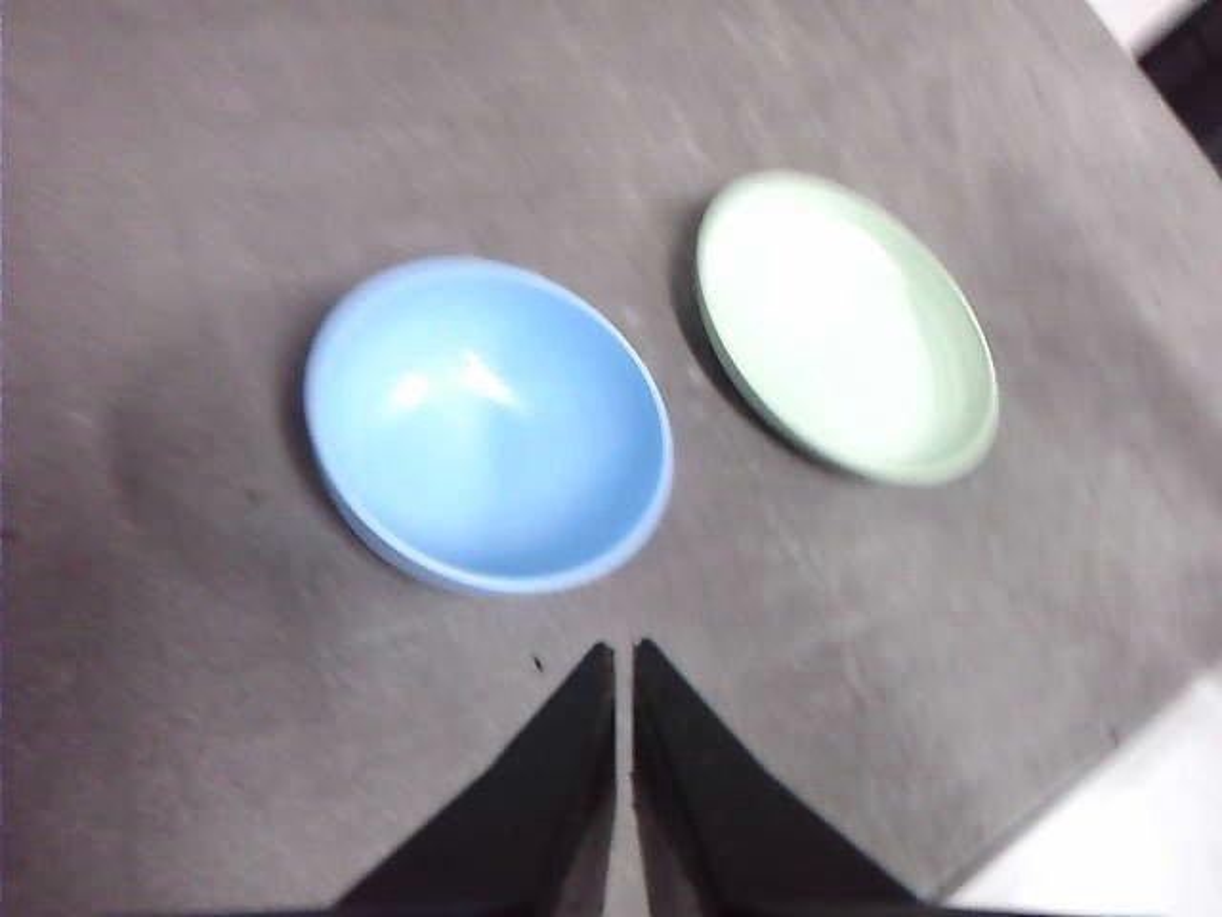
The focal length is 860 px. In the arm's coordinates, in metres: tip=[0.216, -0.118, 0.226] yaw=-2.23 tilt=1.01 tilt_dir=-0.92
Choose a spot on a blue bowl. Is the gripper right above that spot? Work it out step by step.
Blue bowl: at (491, 426)
Where the gripper would land: (383, 883)
Gap right in the image ~ 0.015 m
Gap up in the image ~ 0.172 m
Image right, in the arm's axes = (cos(yaw), sin(yaw)) = (cos(-2.23), sin(-2.23)) = (-0.612, -0.790)
Image up, in the arm's axes = (-sin(yaw), cos(yaw)) = (0.790, -0.612)
Move = gap right * image right + gap up * image up = 0.015 * (-0.612, -0.790) + 0.172 * (0.790, -0.612) = (0.127, -0.117) m
Target = tip + move = (0.216, -0.118) + (0.127, -0.117) = (0.343, -0.235) m
Length of the move = sqrt(0.127**2 + (-0.117)**2) = 0.173 m
Lined up (within 0.02 m)? 0.173 >= 0.02, so no
